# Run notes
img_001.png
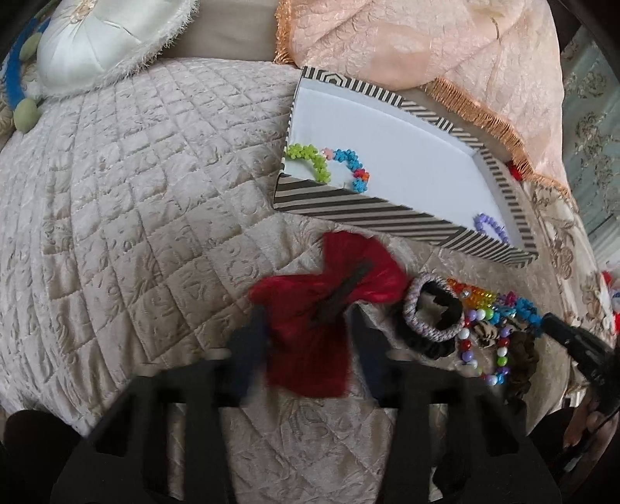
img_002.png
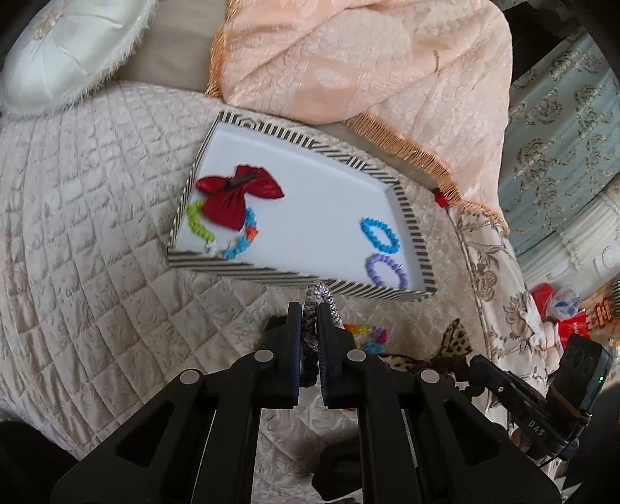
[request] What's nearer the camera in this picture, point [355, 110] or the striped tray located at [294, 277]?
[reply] the striped tray located at [294, 277]
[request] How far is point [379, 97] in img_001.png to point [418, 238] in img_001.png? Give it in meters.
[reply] ~0.225m
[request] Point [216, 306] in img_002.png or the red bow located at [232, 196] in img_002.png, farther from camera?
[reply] the red bow located at [232, 196] in img_002.png
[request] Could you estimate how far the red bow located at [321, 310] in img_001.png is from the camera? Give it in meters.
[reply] ~0.117m
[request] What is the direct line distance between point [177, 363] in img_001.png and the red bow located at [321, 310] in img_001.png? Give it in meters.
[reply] ~0.083m
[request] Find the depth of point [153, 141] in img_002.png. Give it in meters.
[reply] ~0.243m
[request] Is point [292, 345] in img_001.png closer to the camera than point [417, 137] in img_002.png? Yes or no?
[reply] yes
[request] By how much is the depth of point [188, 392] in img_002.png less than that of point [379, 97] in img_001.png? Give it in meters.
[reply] 0.215m
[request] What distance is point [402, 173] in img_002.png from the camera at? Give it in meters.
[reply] ~0.554m
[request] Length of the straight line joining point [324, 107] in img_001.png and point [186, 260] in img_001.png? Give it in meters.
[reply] ~0.239m
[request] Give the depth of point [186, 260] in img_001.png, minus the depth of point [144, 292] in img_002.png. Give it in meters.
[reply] -0.034m
